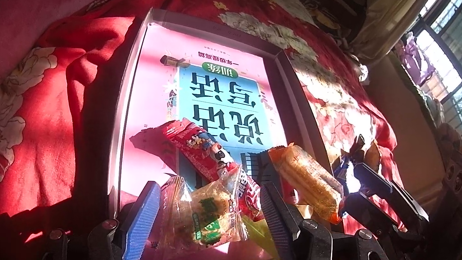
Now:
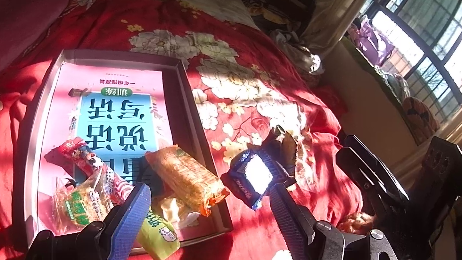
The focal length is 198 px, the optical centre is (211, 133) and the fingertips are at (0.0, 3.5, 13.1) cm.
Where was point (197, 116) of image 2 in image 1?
[310, 114]
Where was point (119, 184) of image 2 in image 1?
[253, 187]
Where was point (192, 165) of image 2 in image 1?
[318, 169]
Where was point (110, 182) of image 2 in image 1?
[242, 184]
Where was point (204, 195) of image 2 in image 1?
[337, 202]
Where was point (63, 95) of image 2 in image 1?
[154, 61]
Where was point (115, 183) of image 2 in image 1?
[249, 186]
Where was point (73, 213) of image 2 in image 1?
[201, 229]
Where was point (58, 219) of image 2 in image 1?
[169, 235]
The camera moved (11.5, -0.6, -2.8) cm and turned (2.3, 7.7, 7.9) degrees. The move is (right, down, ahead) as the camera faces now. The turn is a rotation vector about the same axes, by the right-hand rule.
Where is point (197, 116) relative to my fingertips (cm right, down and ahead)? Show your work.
In image 1: (310, 114)
Lens distortion: too large to triangulate
Depth by eye ≈ 28.5 cm
Right of the camera = (x − centre x) × depth / focal length = (197 − 211) × 28.5 / 198 = -2.0 cm
Down from the camera = (y − centre y) × depth / focal length = (116 − 133) × 28.5 / 198 = -2.4 cm
Offset = (right, down, depth) − fingertips = (-2.0, -2.4, 28.5) − (0.0, 3.5, 13.1) = (-2.0, -5.9, 15.4) cm
Between the fingers? no
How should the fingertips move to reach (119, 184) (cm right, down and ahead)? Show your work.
In image 1: (253, 187)
Lens distortion: too large to triangulate
Depth by eye ≈ 18.6 cm
Right of the camera ≈ -9.6 cm
Down from the camera ≈ 5.3 cm
Offset = (right, down, depth) − fingertips = (-9.6, 5.3, 18.6) − (0.0, 3.5, 13.1) = (-9.6, 1.8, 5.5) cm
Between the fingers? no
